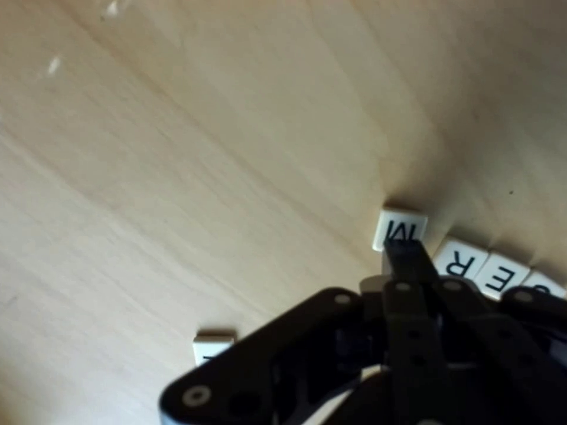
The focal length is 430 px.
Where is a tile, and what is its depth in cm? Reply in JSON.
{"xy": [401, 225], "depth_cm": 17.2}
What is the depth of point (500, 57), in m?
0.145
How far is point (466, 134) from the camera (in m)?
0.156
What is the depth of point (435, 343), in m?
0.095
